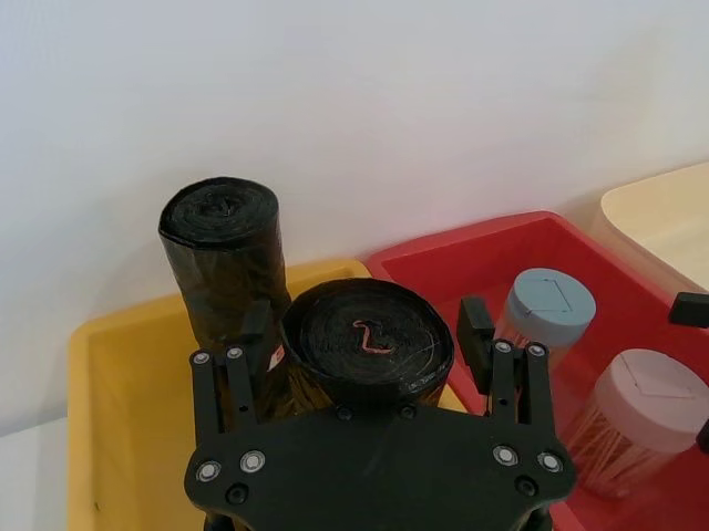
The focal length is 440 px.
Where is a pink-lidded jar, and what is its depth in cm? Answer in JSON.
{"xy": [644, 415], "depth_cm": 21.6}
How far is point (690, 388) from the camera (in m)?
0.231
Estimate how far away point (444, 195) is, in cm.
33.4
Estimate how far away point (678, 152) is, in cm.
44.3
